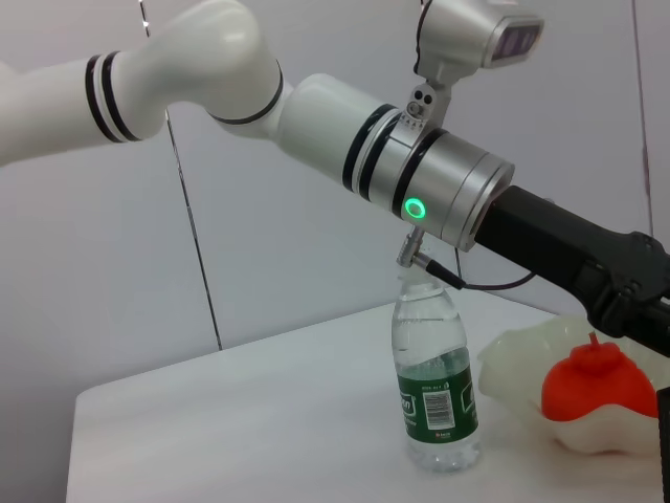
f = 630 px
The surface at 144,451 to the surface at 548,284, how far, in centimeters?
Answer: Somewhere around 52.8 cm.
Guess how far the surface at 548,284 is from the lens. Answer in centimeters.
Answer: Looks like 83.1 cm.
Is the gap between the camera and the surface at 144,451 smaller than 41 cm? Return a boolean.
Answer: false
